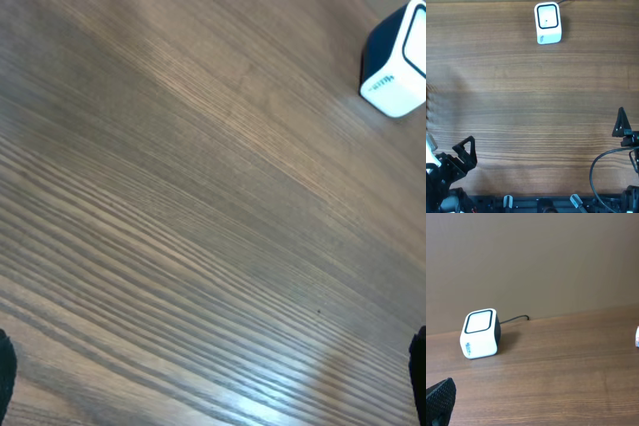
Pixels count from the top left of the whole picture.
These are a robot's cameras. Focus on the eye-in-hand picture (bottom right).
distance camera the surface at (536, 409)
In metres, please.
0.317 metres.
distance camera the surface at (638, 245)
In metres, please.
0.512 metres.
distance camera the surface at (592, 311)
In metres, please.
0.598 metres.
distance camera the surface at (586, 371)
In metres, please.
0.368 metres.
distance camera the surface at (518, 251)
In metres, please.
0.562 metres.
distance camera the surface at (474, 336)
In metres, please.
0.486 metres.
